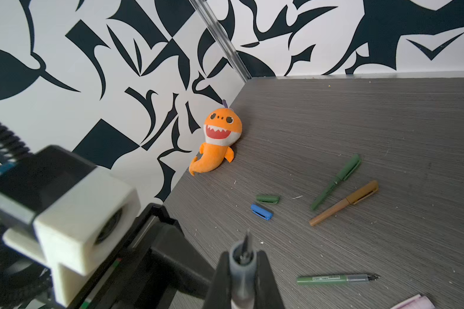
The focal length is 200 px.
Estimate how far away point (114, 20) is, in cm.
55.9
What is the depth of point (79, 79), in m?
0.54
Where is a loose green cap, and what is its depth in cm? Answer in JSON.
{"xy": [267, 198], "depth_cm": 45.9}
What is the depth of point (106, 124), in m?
0.60
